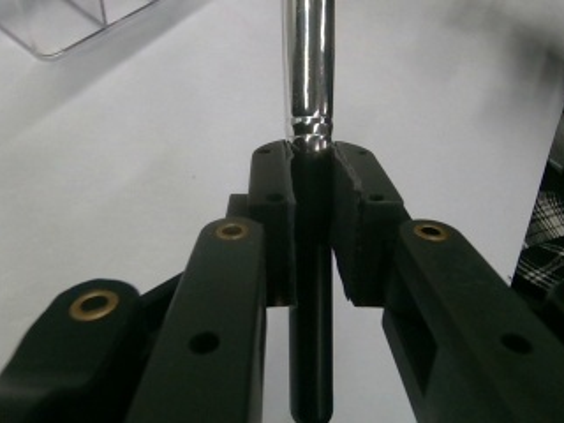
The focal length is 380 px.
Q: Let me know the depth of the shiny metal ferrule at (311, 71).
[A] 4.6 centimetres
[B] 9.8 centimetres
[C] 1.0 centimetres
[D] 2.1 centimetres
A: [B]
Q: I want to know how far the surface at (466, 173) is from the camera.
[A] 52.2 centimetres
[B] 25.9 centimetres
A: [B]
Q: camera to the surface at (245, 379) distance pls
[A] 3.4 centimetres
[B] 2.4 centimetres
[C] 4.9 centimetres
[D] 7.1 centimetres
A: [C]
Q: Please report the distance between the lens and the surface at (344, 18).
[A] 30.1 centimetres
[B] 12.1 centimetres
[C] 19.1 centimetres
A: [A]
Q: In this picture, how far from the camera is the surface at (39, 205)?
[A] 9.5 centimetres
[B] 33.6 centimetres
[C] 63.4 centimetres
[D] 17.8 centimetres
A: [D]
